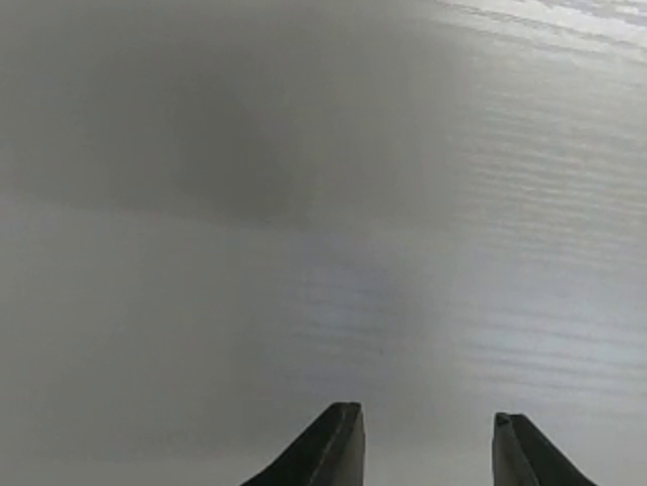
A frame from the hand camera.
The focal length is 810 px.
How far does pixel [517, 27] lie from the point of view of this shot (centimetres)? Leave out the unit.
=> 16.7
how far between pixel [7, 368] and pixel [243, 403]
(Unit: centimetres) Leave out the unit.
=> 5.6
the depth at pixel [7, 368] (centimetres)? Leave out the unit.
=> 20.1
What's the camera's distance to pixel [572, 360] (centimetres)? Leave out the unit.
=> 19.3
